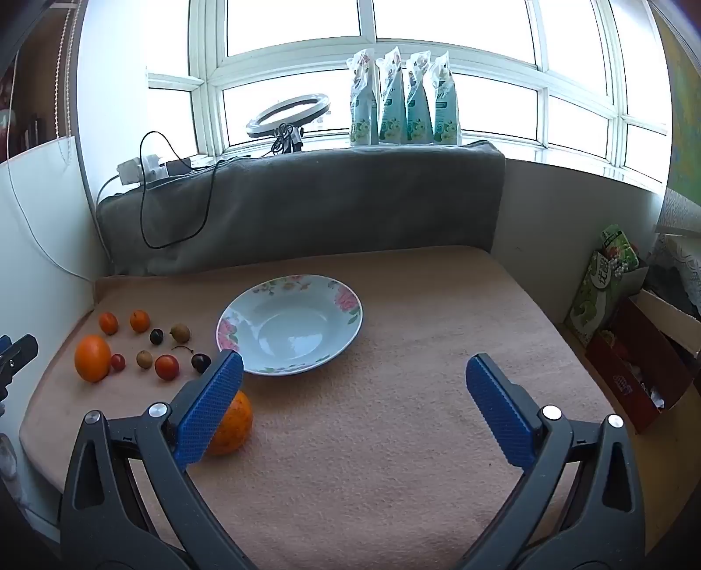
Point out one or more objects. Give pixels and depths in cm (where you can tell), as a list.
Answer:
- flowered white plate (289,325): 33.8 cm
- ring light (287,112)
- grey blanket (307,202): 40.3 cm

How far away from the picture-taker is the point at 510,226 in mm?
448

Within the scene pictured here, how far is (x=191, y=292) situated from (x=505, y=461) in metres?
0.508

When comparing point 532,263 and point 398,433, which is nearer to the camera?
point 398,433

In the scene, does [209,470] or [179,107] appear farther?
[179,107]

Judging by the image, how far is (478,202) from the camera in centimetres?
41.7

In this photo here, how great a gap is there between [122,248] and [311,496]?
590 millimetres

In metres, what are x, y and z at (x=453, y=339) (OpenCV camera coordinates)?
(0.118, 0.072, 0.296)

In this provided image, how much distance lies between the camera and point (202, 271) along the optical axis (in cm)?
45.1

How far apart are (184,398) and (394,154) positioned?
0.403 m

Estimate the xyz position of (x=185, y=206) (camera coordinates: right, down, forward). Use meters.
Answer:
(-0.286, -0.122, 0.388)

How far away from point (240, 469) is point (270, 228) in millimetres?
343

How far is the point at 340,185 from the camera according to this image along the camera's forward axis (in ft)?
1.301

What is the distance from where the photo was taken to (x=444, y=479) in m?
0.162

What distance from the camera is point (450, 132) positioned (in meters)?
0.506

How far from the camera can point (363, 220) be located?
1.419 feet

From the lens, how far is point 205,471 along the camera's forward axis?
16.9 centimetres
